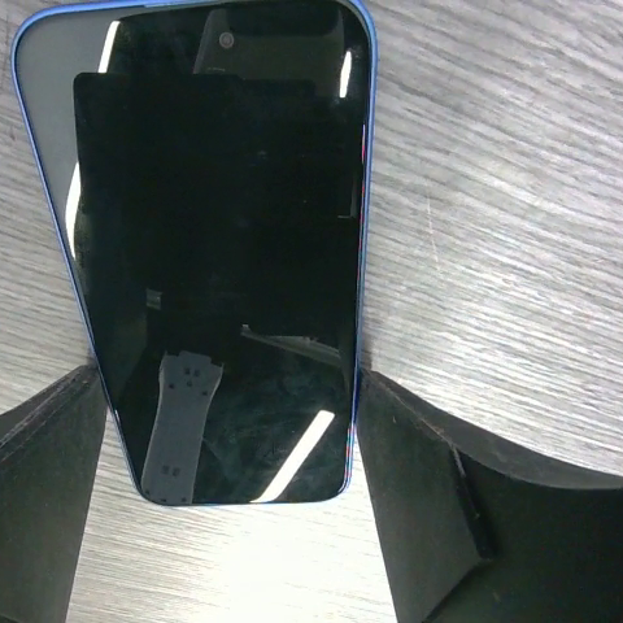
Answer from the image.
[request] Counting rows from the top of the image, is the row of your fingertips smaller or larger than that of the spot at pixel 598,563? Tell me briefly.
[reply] The row number is smaller for the fingertips.
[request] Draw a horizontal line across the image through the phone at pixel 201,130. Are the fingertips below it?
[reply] Yes.
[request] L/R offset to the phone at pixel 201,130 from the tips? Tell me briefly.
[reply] Estimate: 0.5 cm to the left.
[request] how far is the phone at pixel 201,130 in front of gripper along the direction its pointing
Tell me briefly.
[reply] Still 1.9 cm.
